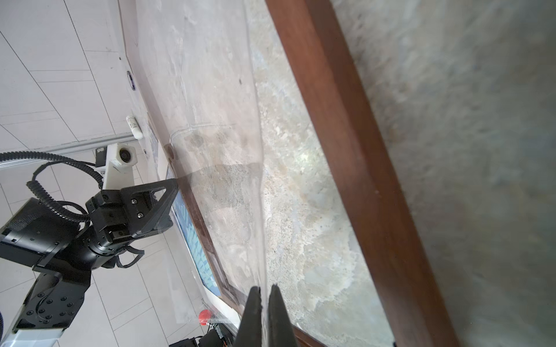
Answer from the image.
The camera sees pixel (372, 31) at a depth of 6.4 cm.
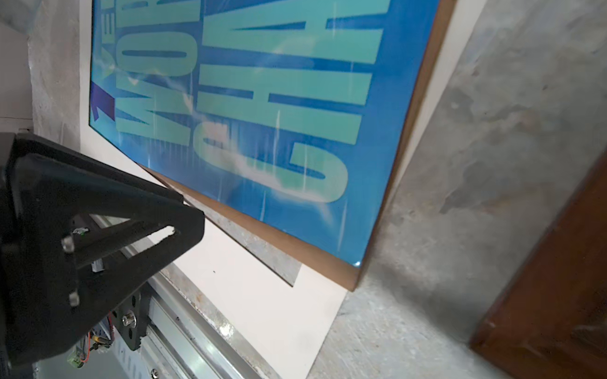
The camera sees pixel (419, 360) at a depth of 12.8 cm.
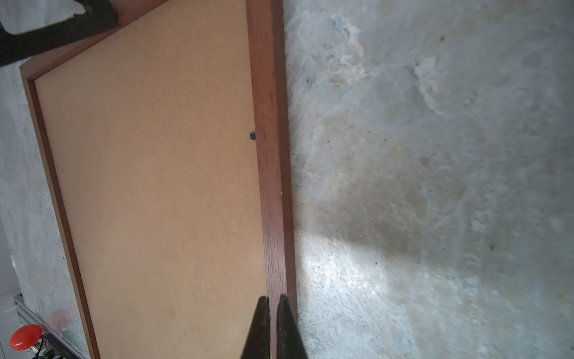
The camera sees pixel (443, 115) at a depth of 9.2 cm.
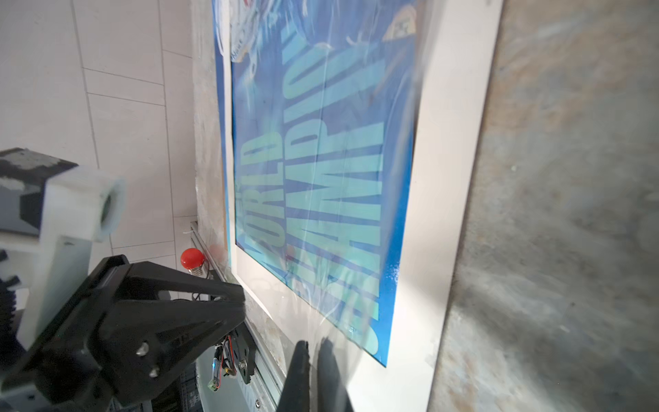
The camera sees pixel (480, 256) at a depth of 9.5 cm.
